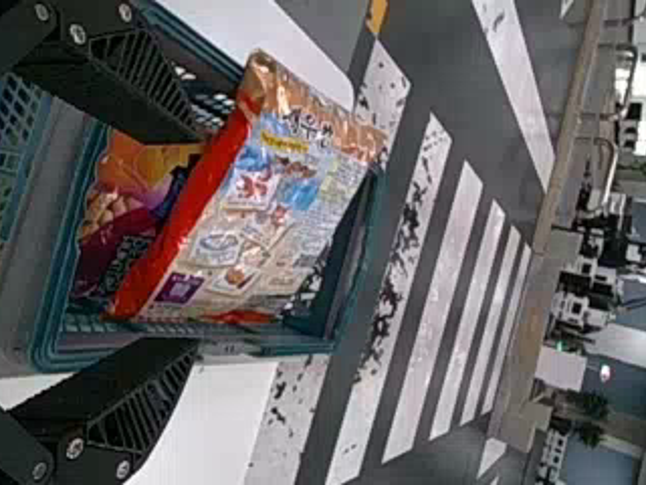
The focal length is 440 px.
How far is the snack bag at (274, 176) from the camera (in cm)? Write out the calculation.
Real size ≈ 19.9 cm
Opposite edges: (194, 318), (321, 95)
Apparent size = √((321 − 194)² + (318 − 95)²) = 257 px
Depth = focal length × real size / apparent size = 440 × 19.9 / 257 = 34.1 cm
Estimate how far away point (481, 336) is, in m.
4.582
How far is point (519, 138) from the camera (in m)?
4.369
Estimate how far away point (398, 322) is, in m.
2.789
